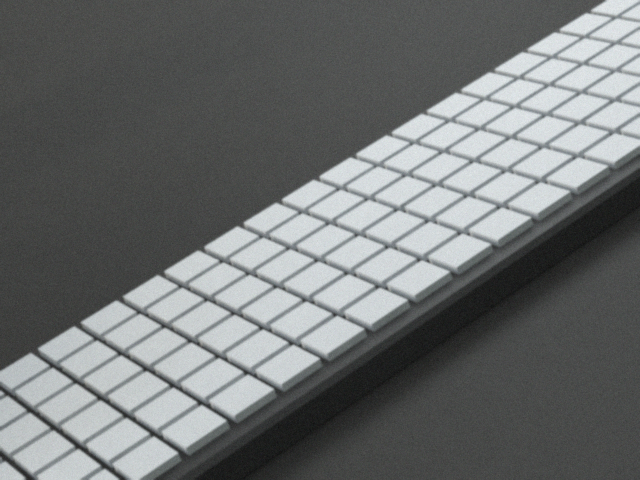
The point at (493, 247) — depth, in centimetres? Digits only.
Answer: 57.8
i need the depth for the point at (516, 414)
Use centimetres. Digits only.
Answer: 51.3
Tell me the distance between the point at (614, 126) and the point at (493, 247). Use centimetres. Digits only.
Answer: 8.0
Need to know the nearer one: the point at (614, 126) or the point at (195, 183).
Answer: point at (614, 126)
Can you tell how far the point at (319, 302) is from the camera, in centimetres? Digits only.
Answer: 57.9
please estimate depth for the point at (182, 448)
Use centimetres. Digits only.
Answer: 52.6
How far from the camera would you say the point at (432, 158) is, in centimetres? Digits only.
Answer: 64.9
